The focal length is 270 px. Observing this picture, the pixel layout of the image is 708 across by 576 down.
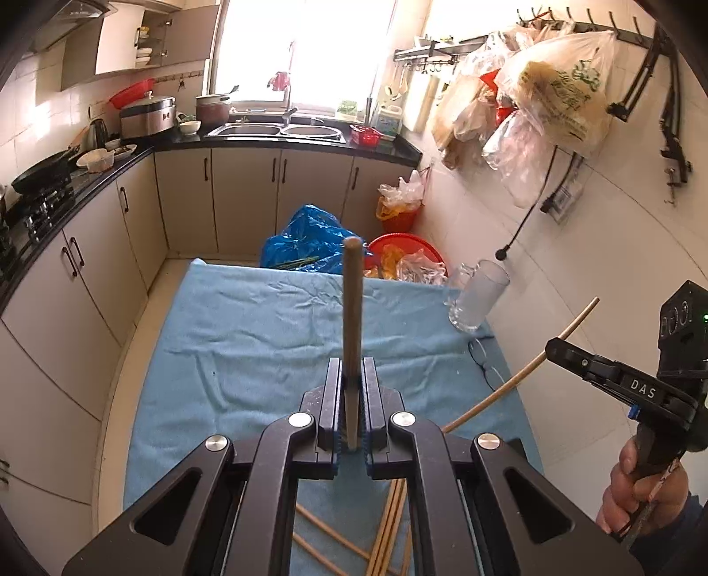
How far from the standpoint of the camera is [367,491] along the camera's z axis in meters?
0.309

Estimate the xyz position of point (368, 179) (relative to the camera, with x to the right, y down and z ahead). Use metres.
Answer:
(0.086, -0.609, 1.343)

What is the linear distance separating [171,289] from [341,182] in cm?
114.8

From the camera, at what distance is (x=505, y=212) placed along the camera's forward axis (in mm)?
703

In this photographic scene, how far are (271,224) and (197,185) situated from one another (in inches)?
19.40

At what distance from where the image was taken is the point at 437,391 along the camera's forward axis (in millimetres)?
453

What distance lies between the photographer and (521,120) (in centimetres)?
46.1

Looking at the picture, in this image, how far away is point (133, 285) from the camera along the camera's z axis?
1066 mm

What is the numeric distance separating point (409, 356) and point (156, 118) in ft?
5.034

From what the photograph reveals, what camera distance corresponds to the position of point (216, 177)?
1.207 meters

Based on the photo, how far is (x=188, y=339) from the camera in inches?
16.18

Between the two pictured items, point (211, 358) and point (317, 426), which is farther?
point (211, 358)

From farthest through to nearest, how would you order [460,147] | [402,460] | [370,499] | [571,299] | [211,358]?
[460,147], [571,299], [211,358], [370,499], [402,460]

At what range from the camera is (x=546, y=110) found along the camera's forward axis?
1.107 ft

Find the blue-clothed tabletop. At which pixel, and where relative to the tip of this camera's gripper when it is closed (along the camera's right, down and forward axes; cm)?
[248, 337], offset (-18.1, 3.9, 31.8)

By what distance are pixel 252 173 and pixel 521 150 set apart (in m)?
1.206

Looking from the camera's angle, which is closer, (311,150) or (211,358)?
(211,358)

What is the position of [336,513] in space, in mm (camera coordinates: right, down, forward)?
(-20, 291, 277)

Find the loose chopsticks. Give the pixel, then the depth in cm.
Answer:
(390, 527), 26.3 cm
